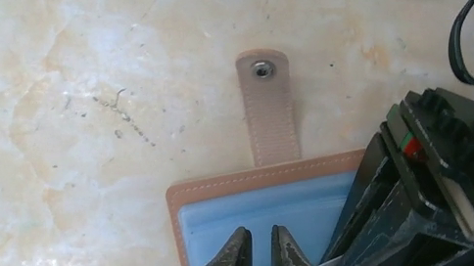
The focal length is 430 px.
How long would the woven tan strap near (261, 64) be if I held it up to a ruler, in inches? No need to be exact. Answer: 2 inches or so.
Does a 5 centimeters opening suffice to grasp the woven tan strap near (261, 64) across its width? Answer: Yes.
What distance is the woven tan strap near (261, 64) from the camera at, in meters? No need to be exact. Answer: 0.18 meters, roughly.
